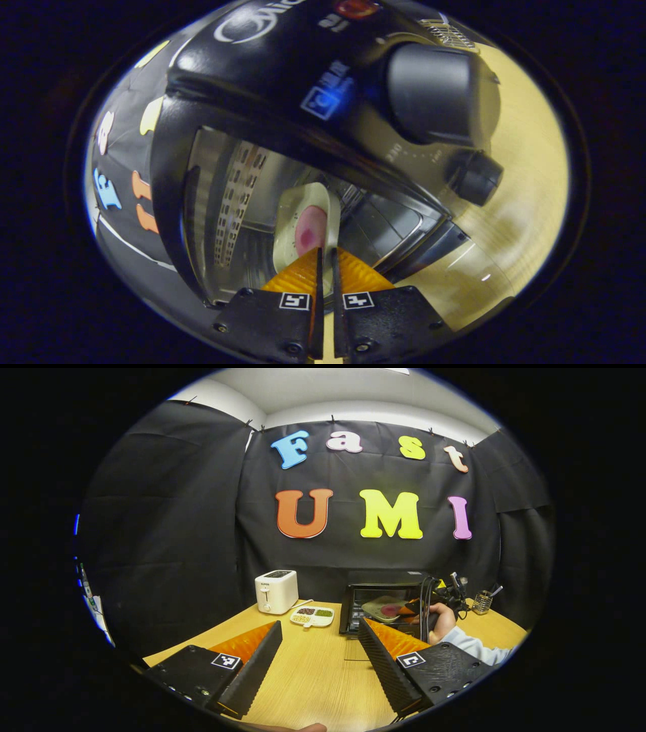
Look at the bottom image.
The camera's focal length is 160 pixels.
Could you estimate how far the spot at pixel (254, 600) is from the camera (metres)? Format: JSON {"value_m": 0.837}
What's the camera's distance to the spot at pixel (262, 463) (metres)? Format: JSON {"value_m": 0.773}
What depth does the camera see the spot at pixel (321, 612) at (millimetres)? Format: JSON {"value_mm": 566}
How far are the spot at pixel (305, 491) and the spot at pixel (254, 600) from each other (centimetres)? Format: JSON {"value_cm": 75.2}
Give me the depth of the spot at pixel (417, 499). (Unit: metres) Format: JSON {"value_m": 0.723}
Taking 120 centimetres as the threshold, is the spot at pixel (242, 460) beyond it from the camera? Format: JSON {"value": false}
